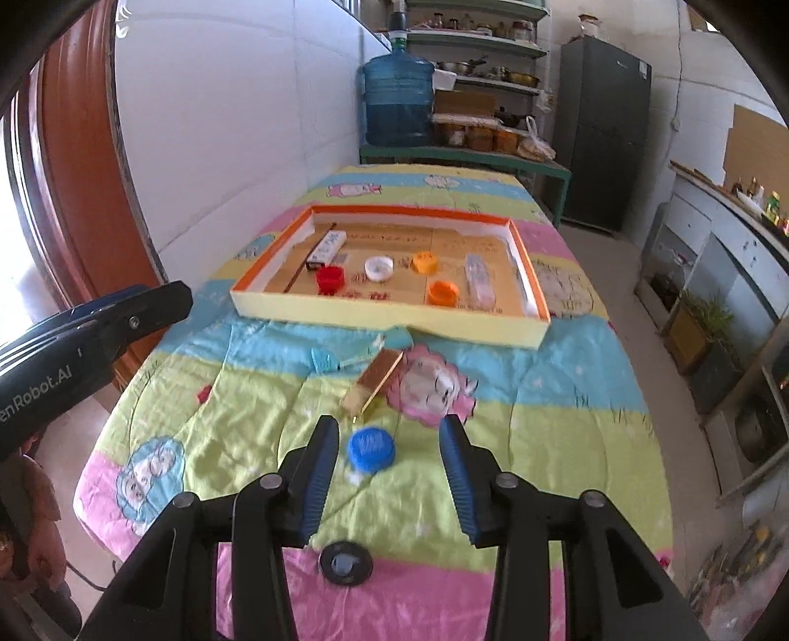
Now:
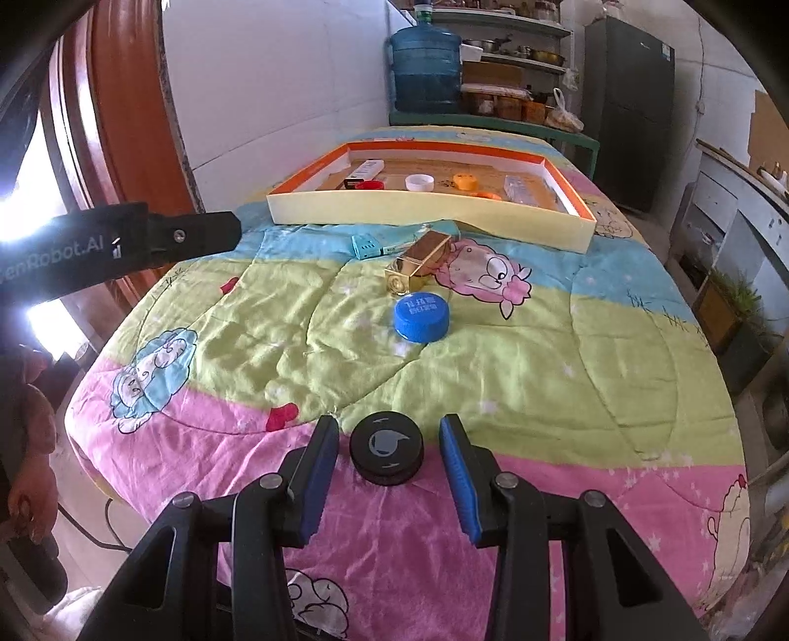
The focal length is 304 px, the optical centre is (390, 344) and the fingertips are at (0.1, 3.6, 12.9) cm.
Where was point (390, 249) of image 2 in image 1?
[346, 364]
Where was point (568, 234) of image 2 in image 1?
[521, 334]
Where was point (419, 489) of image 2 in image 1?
[370, 590]
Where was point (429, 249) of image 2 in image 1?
[381, 375]
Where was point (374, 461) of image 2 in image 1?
[336, 576]
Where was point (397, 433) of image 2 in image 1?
[351, 556]
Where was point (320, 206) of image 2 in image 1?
[282, 309]
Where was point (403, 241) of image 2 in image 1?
[358, 356]
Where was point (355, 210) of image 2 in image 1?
[314, 314]
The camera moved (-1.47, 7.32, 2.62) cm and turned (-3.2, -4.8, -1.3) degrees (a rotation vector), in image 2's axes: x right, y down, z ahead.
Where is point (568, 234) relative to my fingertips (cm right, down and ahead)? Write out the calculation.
Same point in image 1: (521, 334)
Lens distortion: too large to triangulate
Depth by eye ≈ 21.0 cm
Right of the camera ≈ 14.9 cm
Down from the camera ≈ -9.2 cm
From the fingertips = (right, down, depth) - fingertips = (14.9, -9.2, 21.0) - (0.1, 3.6, 12.9) = (14.8, -12.8, 8.1) cm
Between the fingers? no
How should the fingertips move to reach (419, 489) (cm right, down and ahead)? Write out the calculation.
Same point in image 1: (370, 590)
Lens distortion: too large to triangulate
Depth by eye ≈ 11.1 cm
Right of the camera ≈ 1.2 cm
Down from the camera ≈ 5.8 cm
From the fingertips = (right, down, depth) - fingertips = (1.2, 5.8, 11.1) - (0.1, 3.6, 12.9) = (1.1, 2.2, -1.8) cm
Between the fingers? maybe
